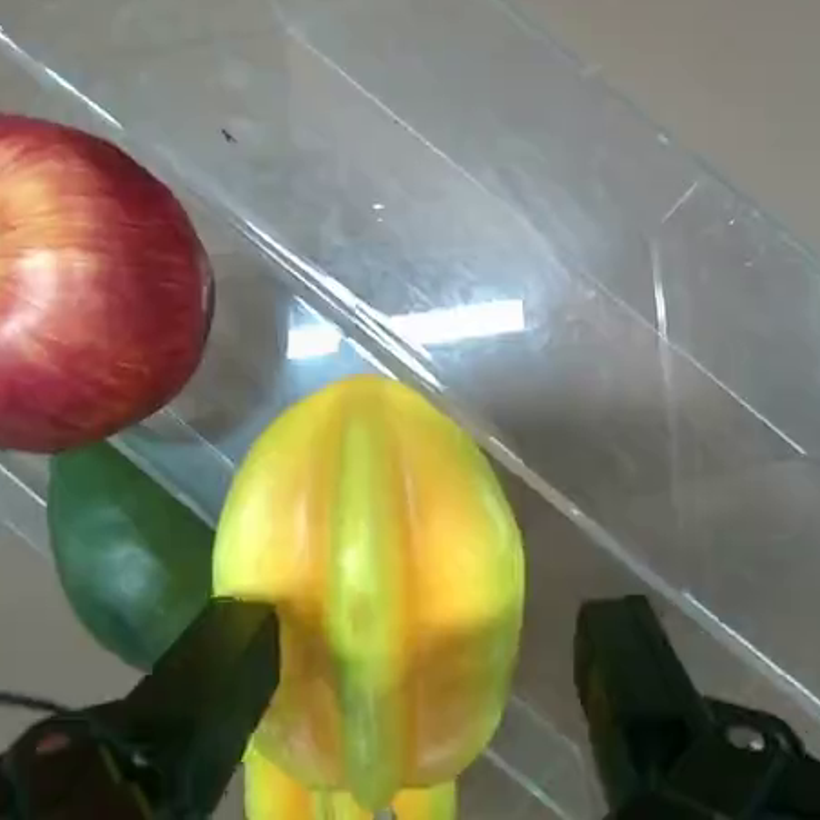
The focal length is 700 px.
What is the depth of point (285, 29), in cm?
29.8
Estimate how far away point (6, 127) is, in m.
0.15
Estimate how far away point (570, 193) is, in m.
0.30
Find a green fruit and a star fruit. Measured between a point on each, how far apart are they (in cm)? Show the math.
Green fruit: at (118, 548), depth ≈ 22.3 cm
Star fruit: at (367, 574), depth ≈ 13.9 cm
Difference in the image plane ≈ 9.4 cm
Depth difference = 22.3 − 13.9 = 8.4 cm
Total distance = √(difference in the image plane² + depth difference²) = √(9.4² + 8.4²) = 12.6 cm
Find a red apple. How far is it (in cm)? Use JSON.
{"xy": [35, 285], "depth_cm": 14.3}
